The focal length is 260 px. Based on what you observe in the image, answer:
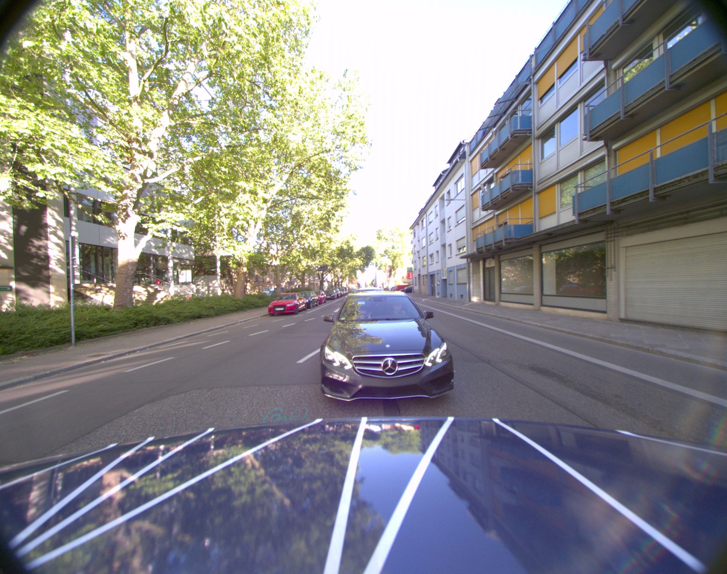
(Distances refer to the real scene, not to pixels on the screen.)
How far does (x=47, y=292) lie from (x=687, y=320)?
86.2 feet

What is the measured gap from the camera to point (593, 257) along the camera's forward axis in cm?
1667

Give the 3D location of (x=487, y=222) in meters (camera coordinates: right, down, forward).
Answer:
(8.78, -4.81, 18.35)

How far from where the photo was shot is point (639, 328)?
821 centimetres

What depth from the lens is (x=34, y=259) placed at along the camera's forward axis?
42.2 feet

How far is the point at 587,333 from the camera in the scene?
804 cm

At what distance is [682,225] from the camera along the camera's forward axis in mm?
7038

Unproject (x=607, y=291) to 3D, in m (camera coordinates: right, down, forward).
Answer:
(8.69, 0.05, 9.13)

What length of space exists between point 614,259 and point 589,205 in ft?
7.64

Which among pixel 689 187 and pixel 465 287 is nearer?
pixel 689 187

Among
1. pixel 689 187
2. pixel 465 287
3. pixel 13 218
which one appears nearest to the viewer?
pixel 689 187

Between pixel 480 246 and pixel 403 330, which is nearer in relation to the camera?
pixel 403 330

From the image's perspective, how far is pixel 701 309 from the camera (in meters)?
6.72

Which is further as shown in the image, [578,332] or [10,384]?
[578,332]

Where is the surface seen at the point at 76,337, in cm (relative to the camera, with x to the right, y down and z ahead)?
(-864, 143, 765)

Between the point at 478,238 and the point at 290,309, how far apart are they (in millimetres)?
14997

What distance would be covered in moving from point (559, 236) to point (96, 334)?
17.7 metres

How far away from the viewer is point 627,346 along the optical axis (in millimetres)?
6465

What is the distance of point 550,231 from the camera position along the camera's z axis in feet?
35.0

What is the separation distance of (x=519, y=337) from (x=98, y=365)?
1179cm

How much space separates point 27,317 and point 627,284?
18904 millimetres

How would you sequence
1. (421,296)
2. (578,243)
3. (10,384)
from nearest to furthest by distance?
(10,384)
(578,243)
(421,296)

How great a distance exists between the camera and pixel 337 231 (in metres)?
32.4
